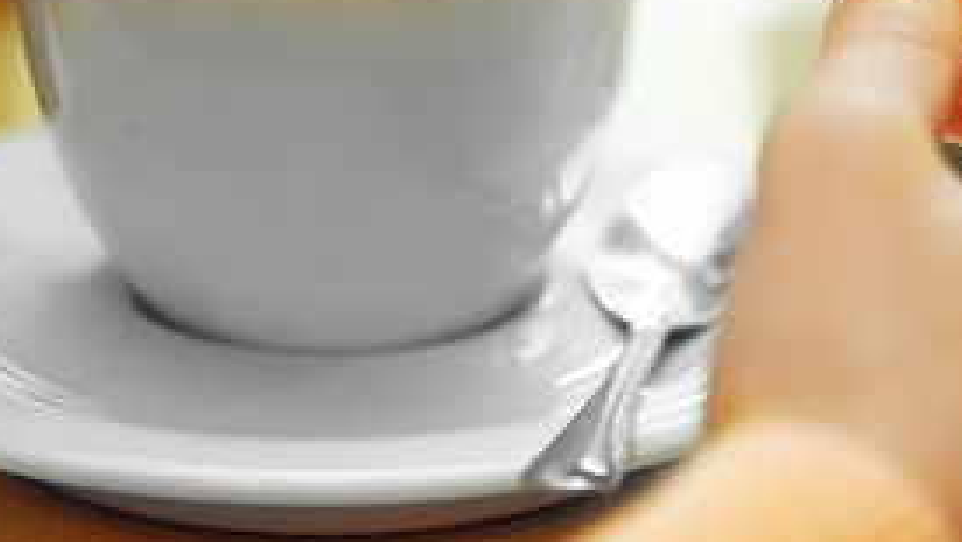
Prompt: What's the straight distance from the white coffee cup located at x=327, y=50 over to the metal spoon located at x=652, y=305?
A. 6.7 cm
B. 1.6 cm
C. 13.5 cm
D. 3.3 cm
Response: A

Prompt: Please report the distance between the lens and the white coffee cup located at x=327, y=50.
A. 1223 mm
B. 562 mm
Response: B

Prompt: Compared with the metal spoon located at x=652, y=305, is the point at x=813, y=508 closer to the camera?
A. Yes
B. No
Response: A

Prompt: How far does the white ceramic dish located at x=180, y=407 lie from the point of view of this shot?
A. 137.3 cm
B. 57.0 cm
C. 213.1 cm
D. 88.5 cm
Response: B

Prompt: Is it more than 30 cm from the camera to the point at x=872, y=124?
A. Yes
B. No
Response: A

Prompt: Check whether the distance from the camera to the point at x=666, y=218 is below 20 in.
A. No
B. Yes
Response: A

